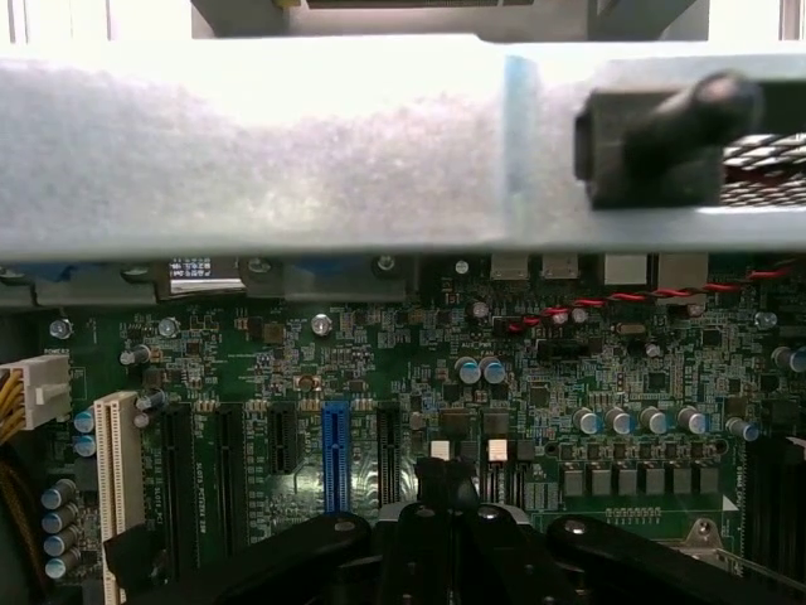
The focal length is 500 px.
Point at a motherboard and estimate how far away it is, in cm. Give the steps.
Location: (270, 415)
Endpoints: (49, 449), (786, 392)
Span in the image = √((786 − 49)² + (449 − 392)²) = 739 px
Actual span ≈ 29.2 cm
Depth = focal length × actual span ÷ span in the image = 500 × 29.2 ÷ 739 = 19.8 cm
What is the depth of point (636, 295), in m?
0.16
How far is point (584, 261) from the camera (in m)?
0.17
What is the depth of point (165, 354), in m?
0.19
